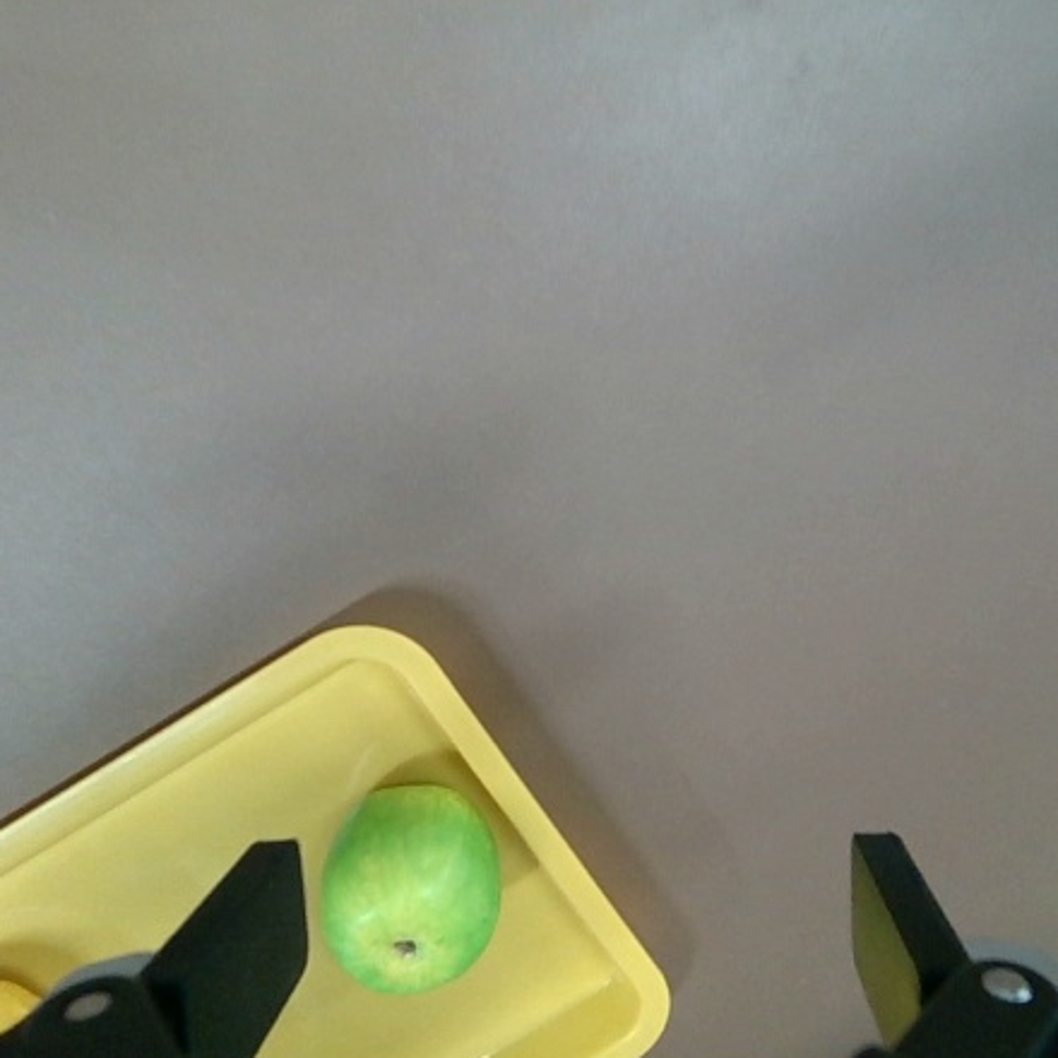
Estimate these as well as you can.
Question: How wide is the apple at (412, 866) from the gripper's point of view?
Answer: roughly 7.2 cm

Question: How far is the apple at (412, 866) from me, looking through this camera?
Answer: roughly 37.1 cm

